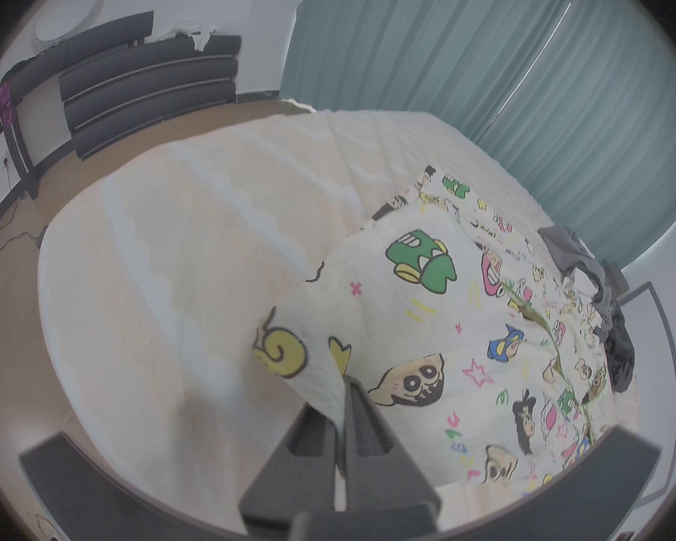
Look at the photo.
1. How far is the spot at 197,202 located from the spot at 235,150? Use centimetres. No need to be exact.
9
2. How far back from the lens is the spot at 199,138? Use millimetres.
169
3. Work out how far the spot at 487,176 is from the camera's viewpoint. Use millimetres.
481
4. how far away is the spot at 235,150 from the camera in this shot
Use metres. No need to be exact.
0.17
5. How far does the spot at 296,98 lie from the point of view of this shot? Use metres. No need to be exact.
1.48
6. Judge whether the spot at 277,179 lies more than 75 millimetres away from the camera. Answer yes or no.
Yes.
